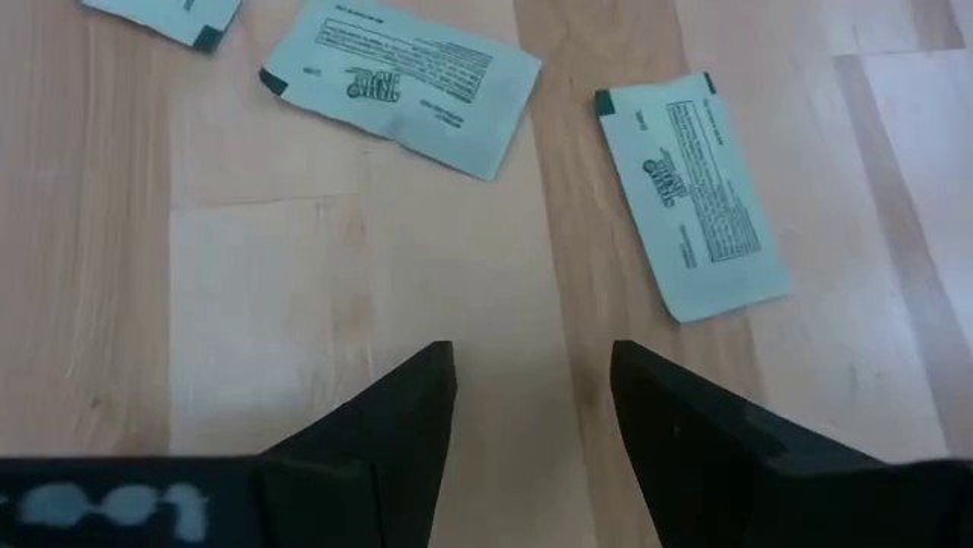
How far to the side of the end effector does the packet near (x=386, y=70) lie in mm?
left by 36

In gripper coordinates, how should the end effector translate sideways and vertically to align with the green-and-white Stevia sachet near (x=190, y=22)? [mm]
left by 84, up by 74

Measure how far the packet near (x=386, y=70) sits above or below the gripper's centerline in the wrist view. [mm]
up by 62

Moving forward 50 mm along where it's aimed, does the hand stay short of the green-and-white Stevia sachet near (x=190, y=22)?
No.

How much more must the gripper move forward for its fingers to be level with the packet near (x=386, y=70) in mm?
36

